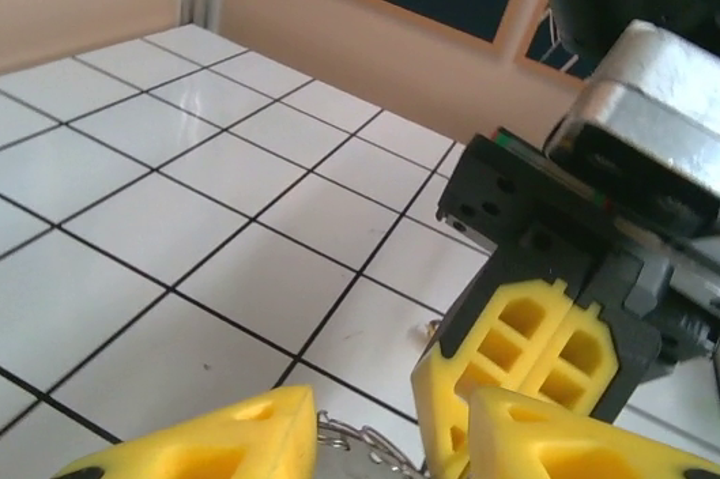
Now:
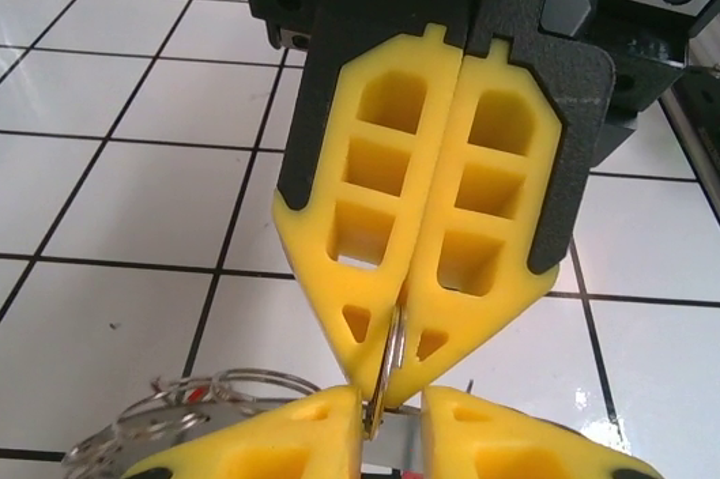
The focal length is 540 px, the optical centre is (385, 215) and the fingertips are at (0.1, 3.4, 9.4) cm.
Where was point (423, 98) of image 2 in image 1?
[541, 320]
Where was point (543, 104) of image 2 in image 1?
[611, 350]
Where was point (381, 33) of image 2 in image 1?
[529, 274]
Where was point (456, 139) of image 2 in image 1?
[552, 351]
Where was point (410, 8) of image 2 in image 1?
[549, 265]
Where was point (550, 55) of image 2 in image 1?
[624, 323]
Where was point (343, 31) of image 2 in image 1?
[507, 266]
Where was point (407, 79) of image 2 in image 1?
[534, 306]
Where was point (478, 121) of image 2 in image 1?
[568, 345]
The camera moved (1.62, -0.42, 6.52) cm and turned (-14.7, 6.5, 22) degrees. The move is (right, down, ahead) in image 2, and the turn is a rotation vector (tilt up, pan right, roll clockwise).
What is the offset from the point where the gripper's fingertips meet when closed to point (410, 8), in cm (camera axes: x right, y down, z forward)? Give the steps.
Same point in image 1: (549, 265)
Lens distortion: small
Without the rotation = (549, 265) rotated by (14.7, -6.5, -22) degrees = (468, 76)
Disparity in y = 76 − 8 = 68 px
Pixels from centre = 76 − 215 = -139 px
Depth = (focal length × move down − pixels from centre × move ahead) / disparity = (540 × (-0.42) − (-139) × 6.52) / 68 = (-226.8 − (-906.28)) / 68 = 679.48 / 68 = 10.0 cm
Right of the camera = (x − centre x) × depth / focal length = (410 − 385) × 10.0 / 540 = 0.5 cm
Down from the camera = (y − centre y) × depth / focal length = (8 − 215) × 10.0 / 540 = -3.8 cm
Offset = (right, down, depth) − fingertips = (0.5, -3.8, 10.0) − (0.1, 3.4, 9.4) = (0.4, -7.2, 0.6) cm
Between the fingers? no
